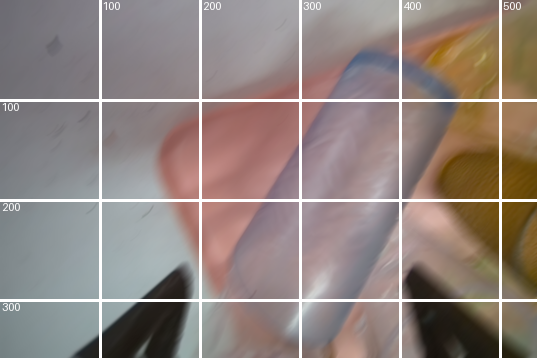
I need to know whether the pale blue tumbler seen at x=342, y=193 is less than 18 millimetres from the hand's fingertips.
No.
